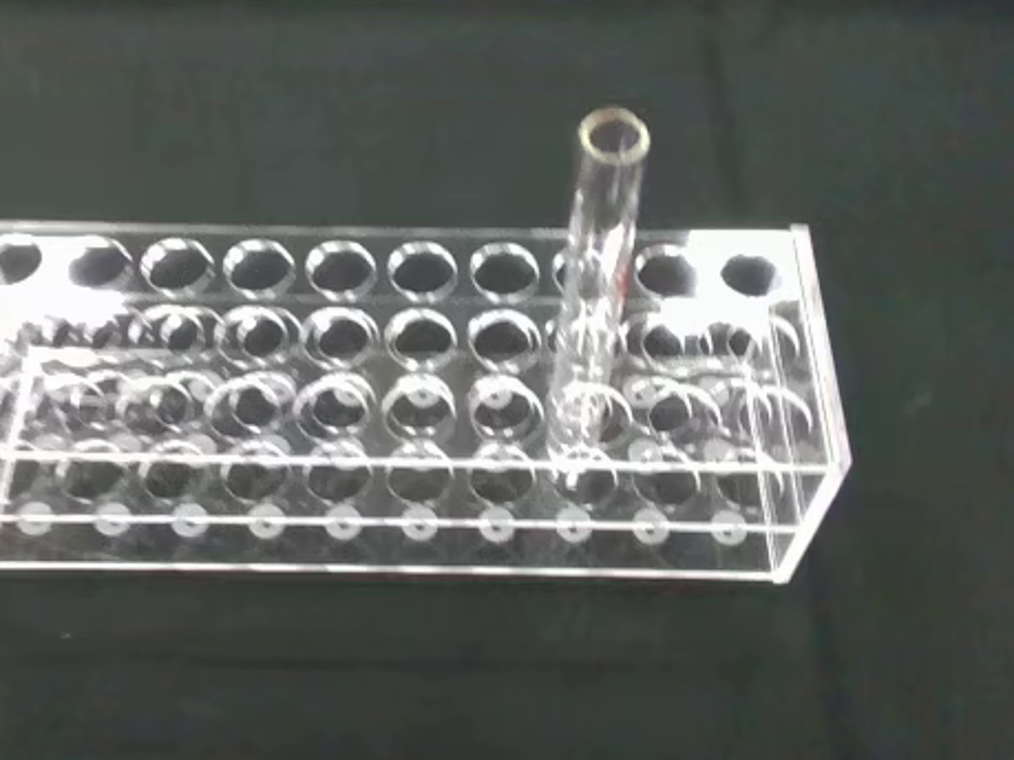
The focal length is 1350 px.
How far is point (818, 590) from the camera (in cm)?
40.6
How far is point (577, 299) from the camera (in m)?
0.359
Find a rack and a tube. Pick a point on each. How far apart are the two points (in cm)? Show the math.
Rack: at (361, 407), depth: about 39.0 cm
Tube: at (597, 299), depth: about 35.7 cm
Gap in the image plane: about 7.1 cm
Depth gap = 39.0 - 35.7 = 3.3 cm
Straight-line distance = sqrt(gap in the image plane^2 + depth gap^2) = sqrt(7.1^2 + 3.3^2) = 7.8 cm
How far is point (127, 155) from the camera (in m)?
0.511
